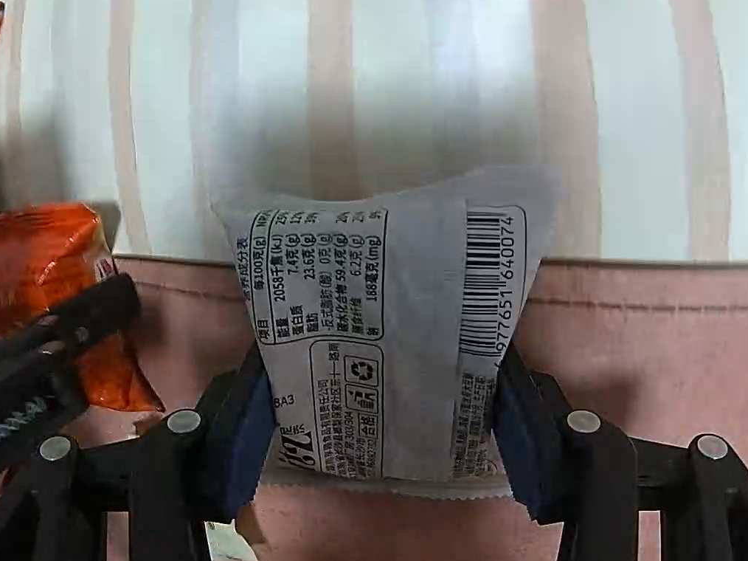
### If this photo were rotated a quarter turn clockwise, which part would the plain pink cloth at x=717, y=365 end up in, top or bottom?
bottom

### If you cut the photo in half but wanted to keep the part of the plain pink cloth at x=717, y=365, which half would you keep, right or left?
right

